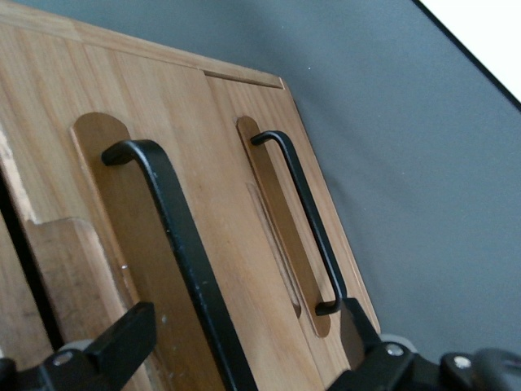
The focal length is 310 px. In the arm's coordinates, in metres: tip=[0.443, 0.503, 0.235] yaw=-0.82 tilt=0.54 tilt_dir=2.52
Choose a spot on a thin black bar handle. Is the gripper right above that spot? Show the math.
Thin black bar handle: pixel (175, 221)
Going straight down, the gripper lands at: (244, 303)
Error right in the image ≈ -0.020 m
Error up in the image ≈ 0.046 m
Image right, in the arm's axes = (cos(yaw), sin(yaw)) = (cos(-0.82), sin(-0.82)) = (0.682, -0.731)
Image up, in the arm's axes = (-sin(yaw), cos(yaw)) = (0.731, 0.682)
Move = error right · image right + error up · image up = -0.020 · (0.682, -0.731) + 0.046 · (0.731, 0.682) = (0.020, 0.046) m
Goal = tip + move = (0.443, 0.503) + (0.020, 0.046) = (0.463, 0.549) m
Distance to move = √(0.020² + 0.046²) = 0.050 m
Lined up (within 0.02 m)? 0.050 ≥ 0.02, so no
